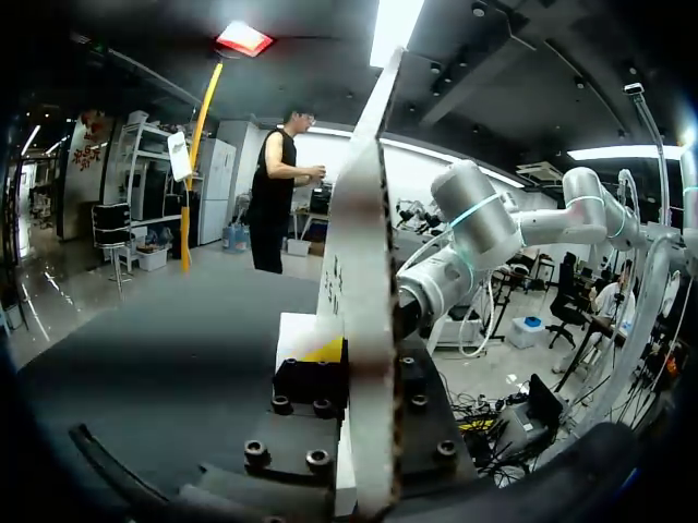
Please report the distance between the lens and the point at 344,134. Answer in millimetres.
Maybe 4370 mm.
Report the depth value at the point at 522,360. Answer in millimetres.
Around 1592 mm.
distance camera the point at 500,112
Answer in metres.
2.862 m.
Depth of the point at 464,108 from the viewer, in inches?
The depth is 126.5 in.
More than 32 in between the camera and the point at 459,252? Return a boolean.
False
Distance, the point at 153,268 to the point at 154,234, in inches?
Around 22.5 in.
